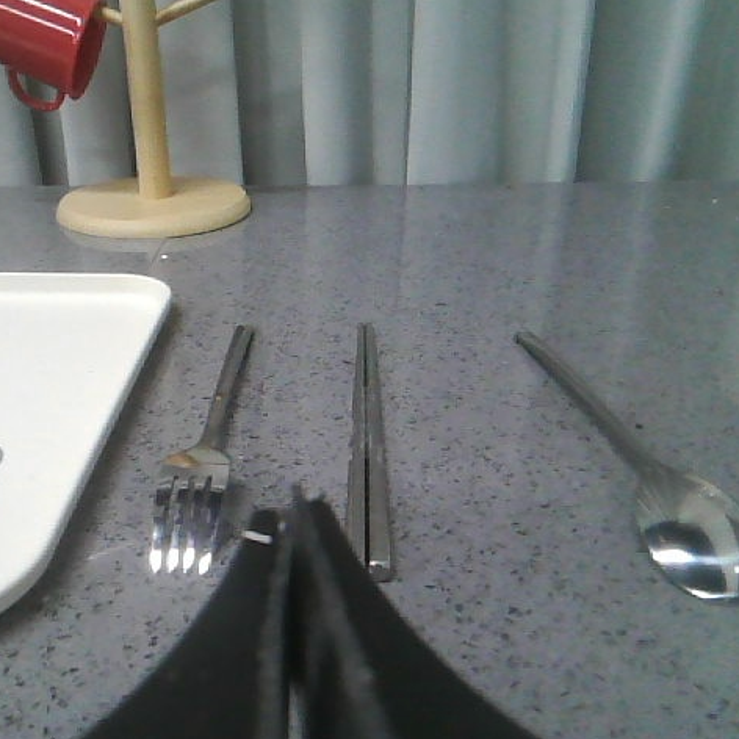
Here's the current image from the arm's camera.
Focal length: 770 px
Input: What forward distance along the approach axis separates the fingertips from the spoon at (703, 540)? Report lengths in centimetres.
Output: 10.3 cm
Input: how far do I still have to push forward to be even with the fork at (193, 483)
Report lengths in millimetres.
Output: 130 mm
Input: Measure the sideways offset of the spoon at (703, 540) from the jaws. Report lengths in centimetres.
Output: right 12.4 cm
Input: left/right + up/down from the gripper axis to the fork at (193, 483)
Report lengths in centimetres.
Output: left 3.3 cm and down 6.1 cm
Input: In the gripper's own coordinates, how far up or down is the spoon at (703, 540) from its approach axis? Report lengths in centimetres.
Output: down 6.4 cm
